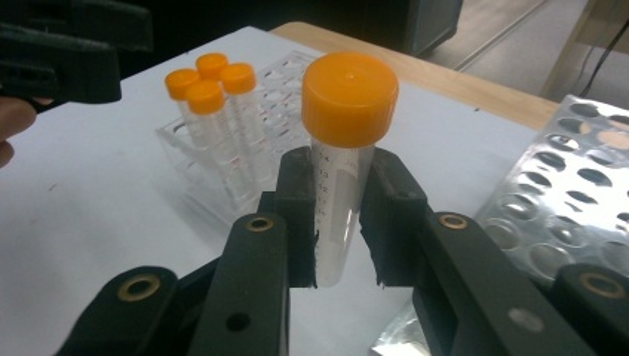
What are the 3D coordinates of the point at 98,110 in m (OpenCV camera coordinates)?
(-0.267, -0.083, 0.397)

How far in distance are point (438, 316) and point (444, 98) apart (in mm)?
349

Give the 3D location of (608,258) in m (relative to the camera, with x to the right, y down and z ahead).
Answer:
(0.136, 0.037, 0.148)

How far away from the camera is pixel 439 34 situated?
174.7 cm

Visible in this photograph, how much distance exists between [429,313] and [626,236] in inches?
5.80

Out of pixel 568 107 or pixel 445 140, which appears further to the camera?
pixel 445 140

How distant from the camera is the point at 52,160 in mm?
334

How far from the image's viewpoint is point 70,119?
0.386 meters

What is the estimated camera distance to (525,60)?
1862 mm

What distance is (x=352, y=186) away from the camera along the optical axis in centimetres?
7.8

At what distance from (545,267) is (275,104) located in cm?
20.5

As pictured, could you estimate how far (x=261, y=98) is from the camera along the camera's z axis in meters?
0.269

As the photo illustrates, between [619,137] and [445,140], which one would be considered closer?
[619,137]

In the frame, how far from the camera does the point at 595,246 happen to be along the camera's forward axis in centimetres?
15.3

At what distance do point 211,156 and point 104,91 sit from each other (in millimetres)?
92

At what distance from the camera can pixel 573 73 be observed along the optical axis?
1.413 m

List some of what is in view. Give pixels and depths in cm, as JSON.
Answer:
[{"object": "tube", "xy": [340, 184], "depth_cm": 7.7}]

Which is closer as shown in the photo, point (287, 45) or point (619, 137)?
point (619, 137)
